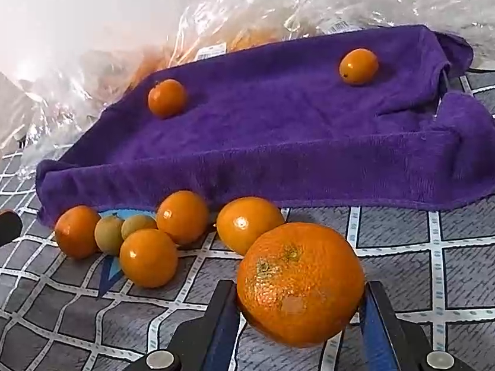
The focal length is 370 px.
<question>How wide should I open the fingers to get around the small oval orange fruit at 359,65, in metres?</question>
<answer>approx. 0.033 metres</answer>
<question>What distance is the small oval orange fruit at 359,65 from the camera at, in metres?</question>
<answer>approx. 0.293 metres</answer>
<question>Tell me the distance between the camera and the purple towel at 270,124. [metres]</question>
<answer>approx. 0.289 metres</answer>
<question>Measure the straight-line distance from the purple towel at 270,124 to the small oval orange fruit at 359,65. [metres]</question>
<answer>approx. 0.091 metres</answer>
